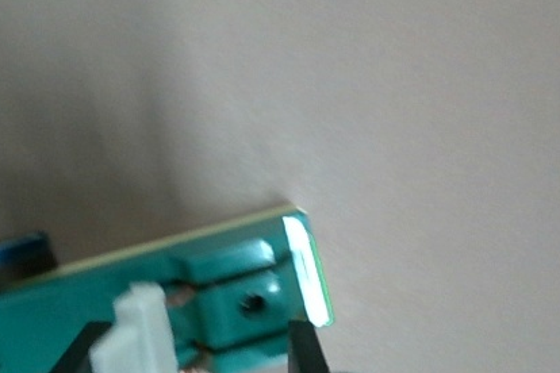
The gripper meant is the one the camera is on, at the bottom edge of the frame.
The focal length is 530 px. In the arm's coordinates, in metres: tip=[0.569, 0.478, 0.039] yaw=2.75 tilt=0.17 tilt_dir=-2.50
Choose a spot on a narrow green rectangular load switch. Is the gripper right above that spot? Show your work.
Narrow green rectangular load switch: pixel (238, 279)
Where the gripper would land: (196, 349)
Error right in the picture: about 0.014 m
Error up in the picture: about 0.023 m
Picture right, in the arm's axes = (cos(yaw), sin(yaw)) = (cos(2.75), sin(2.75)) = (-0.924, 0.382)
Picture up, in the arm's axes = (-sin(yaw), cos(yaw)) = (-0.382, -0.924)
Move = error right * picture right + error up * picture up = 0.014 * (-0.924, 0.382) + 0.023 * (-0.382, -0.924) = (-0.022, -0.016) m
Goal = tip + move = (0.569, 0.478) + (-0.022, -0.016) = (0.547, 0.462) m
Length of the move = sqrt((-0.022)^2 + (-0.016)^2) = 0.027 m
Lined up (within 0.02 m)? 0.027 >= 0.02, so no
